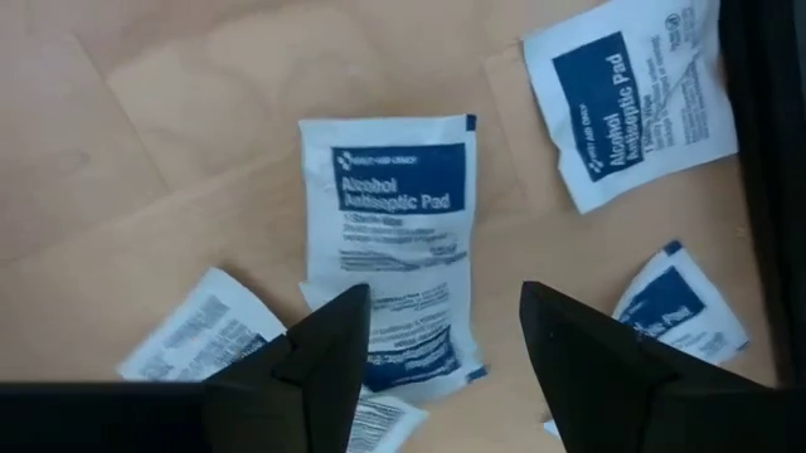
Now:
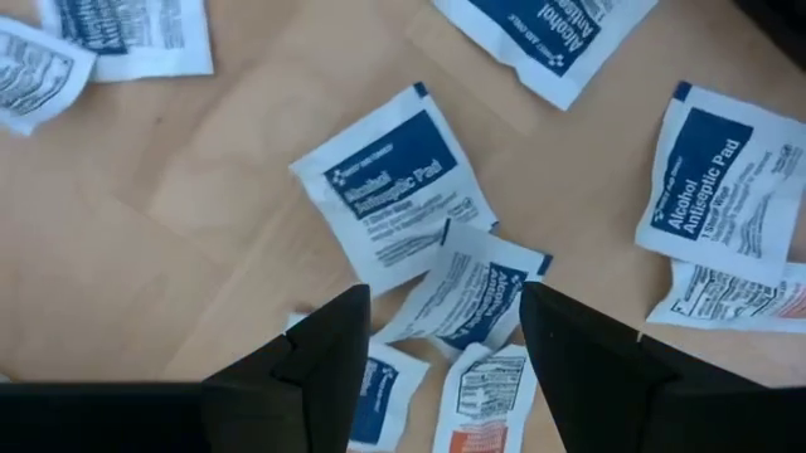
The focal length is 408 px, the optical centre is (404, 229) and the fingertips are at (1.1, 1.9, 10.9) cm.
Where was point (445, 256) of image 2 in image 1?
[405, 289]
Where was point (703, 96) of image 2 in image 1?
[684, 260]
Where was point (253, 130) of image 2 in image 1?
[282, 64]
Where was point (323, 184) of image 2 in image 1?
[324, 157]
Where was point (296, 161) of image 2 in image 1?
[309, 120]
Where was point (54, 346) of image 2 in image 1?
out of view
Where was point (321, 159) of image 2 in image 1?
[338, 133]
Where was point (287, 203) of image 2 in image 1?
[276, 155]
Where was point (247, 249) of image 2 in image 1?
[205, 178]
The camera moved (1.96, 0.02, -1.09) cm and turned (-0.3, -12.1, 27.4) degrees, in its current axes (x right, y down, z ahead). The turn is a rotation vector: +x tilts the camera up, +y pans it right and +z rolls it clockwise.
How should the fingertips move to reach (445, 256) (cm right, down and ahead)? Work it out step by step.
Same point in image 1: (405, 289)
Lens distortion: small
Corrected for the turn = (405, 289) rotated by (0.3, 12.1, -27.4) degrees = (517, 261)
Disparity in x = 517 - 445 = 72 px
Pixels from centre = 517 - 404 = 113 px
Depth = (focal length · move right - pixels from centre · move ahead) / disparity = (408 · 1.96 - 113 · (-1.09)) / 72 = (799.68 - (-123.17)) / 72 = 922.85 / 72 = 12.8 cm
Right of the camera = (x - centre x) · depth / focal length = (445 - 404) · 12.8 / 408 = 1.3 cm
Down from the camera = (y - centre y) · depth / focal length = (256 - 229) · 12.8 / 408 = 0.8 cm
From the fingertips = (right, down, depth) - fingertips = (1.3, 0.8, 12.8) - (1.1, 1.9, 10.9) = (0.2, -1.1, 1.9) cm
Would the fingertips close on that exact spot? no
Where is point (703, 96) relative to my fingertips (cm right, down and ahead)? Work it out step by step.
Same point in image 1: (684, 260)
Lens distortion: small
Corrected for the turn = (684, 260) rotated by (0.3, 12.1, -27.4) degrees = (809, 83)
Disparity in x = 809 - 703 = 106 px
Pixels from centre = 809 - 404 = 405 px
Depth = (focal length · move right - pixels from centre · move ahead) / disparity = (408 · 1.96 - 405 · (-1.09)) / 106 = (799.68 - (-441.45)) / 106 = 1241.13 / 106 = 11.7 cm
Right of the camera ≈ 8.7 cm
Down from the camera ≈ -3.9 cm
From the fingertips = (right, down, depth) - fingertips = (8.7, -3.9, 11.7) - (1.1, 1.9, 10.9) = (7.6, -5.8, 0.8) cm
Would the fingertips close on that exact spot? no
